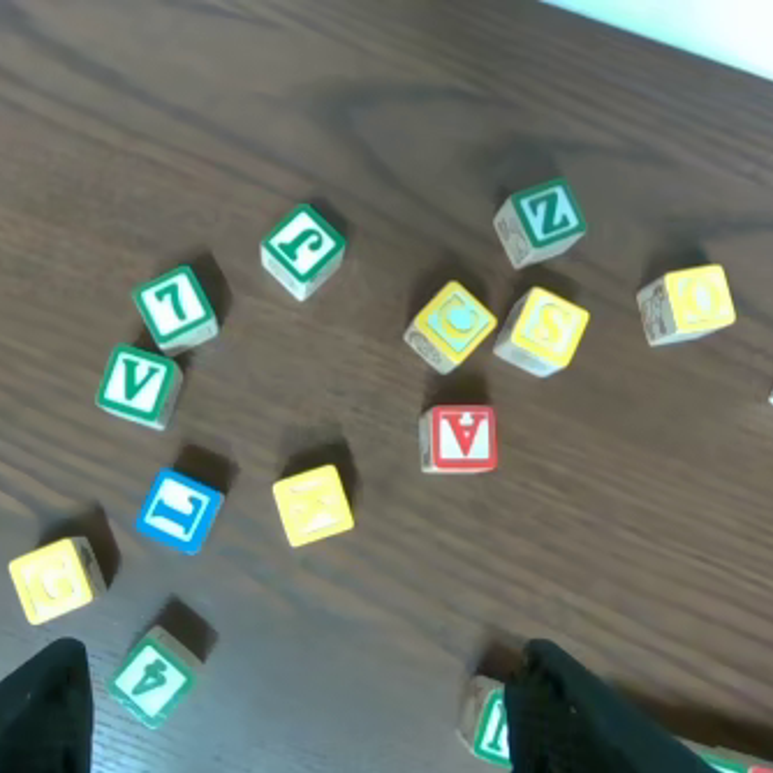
How far would my fingertips travel in a straight line to get to the yellow-topped cube seen at [313, 501]? In cm, please. Answer in JSON.

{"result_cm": 24.5}

How far would my fingertips travel in a straight line to get to the blue cube seen at [179, 512]? In cm, please. Answer in JSON.

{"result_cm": 24.9}

How far would my fingertips travel in a straight line to get to the yellow-edged cube seen at [688, 311]? In cm, please. Answer in JSON.

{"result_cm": 33.2}

